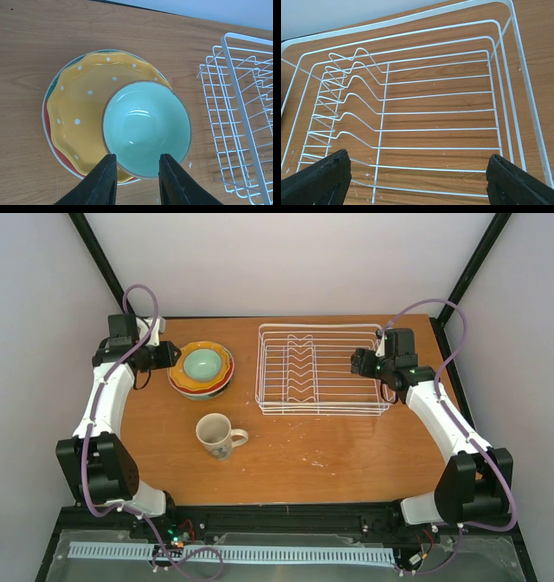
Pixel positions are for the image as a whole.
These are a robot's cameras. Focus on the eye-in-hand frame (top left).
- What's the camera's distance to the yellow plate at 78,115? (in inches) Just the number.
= 9.4
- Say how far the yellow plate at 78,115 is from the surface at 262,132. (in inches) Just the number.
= 17.7
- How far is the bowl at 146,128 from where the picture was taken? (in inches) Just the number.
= 9.5
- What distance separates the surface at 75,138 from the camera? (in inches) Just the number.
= 9.0
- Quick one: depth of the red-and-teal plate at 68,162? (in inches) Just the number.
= 8.3
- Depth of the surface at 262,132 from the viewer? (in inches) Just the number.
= 16.6
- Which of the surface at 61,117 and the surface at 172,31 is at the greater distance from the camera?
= surface at 172,31
